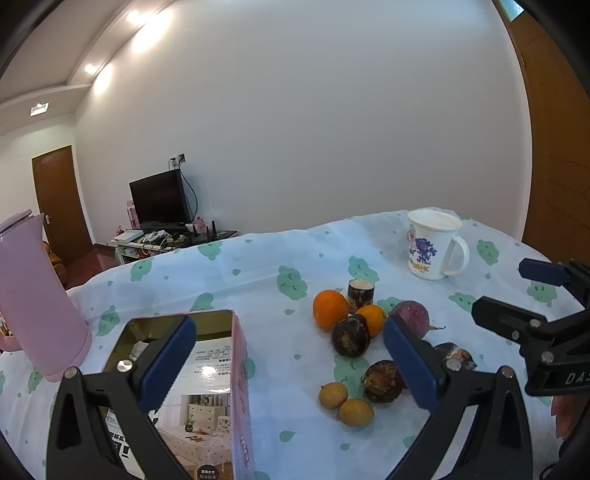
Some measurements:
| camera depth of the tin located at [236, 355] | 19.0 cm |
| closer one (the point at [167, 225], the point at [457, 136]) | The point at [457, 136] |
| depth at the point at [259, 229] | 156.8 cm |
